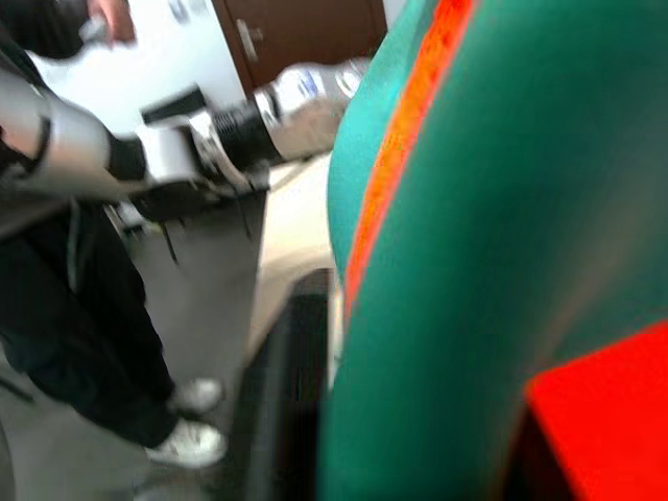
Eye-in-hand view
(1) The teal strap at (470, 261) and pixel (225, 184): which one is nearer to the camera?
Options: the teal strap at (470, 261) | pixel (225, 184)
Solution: the teal strap at (470, 261)
